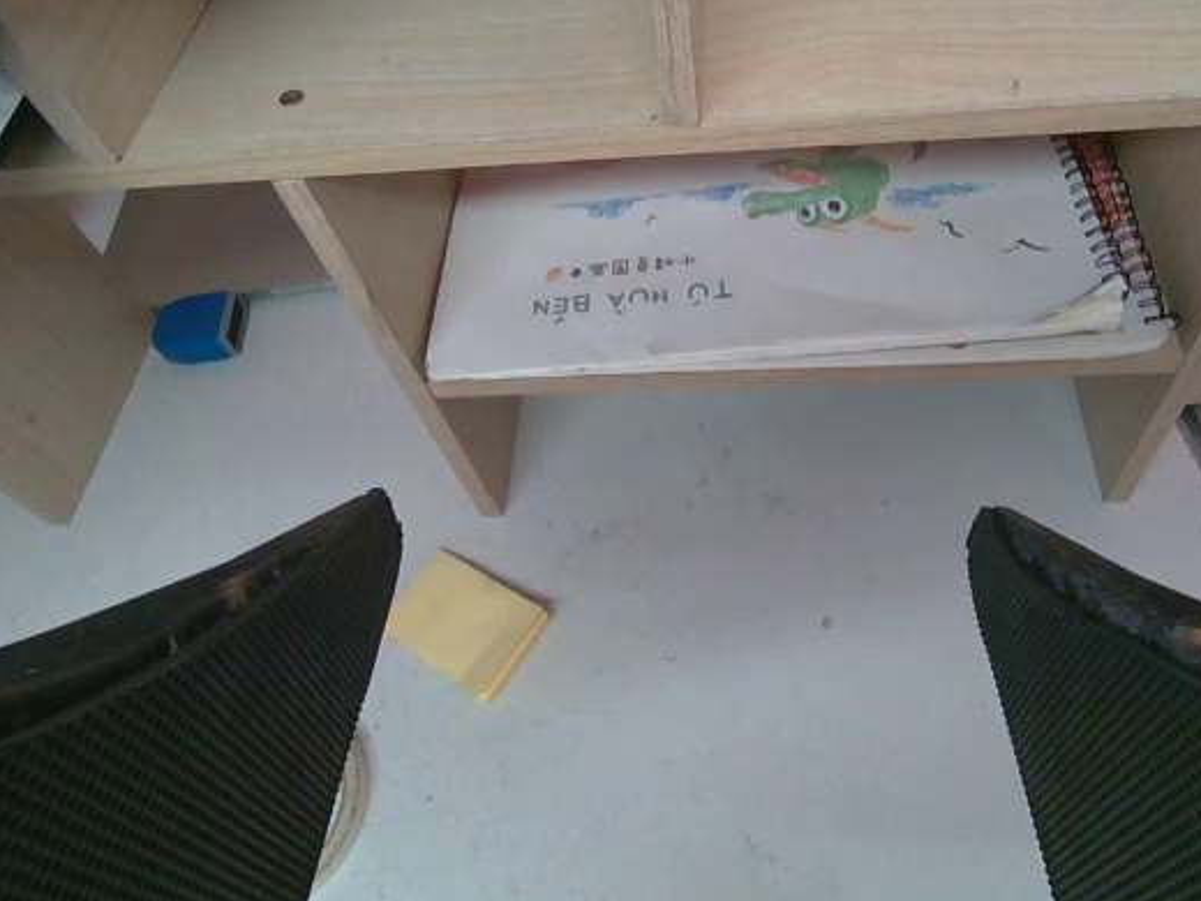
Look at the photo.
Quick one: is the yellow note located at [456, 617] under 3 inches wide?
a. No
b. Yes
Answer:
b.
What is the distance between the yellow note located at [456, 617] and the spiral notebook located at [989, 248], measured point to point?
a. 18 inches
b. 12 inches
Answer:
b.
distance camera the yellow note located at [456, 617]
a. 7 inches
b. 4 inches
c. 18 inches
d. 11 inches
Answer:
c.
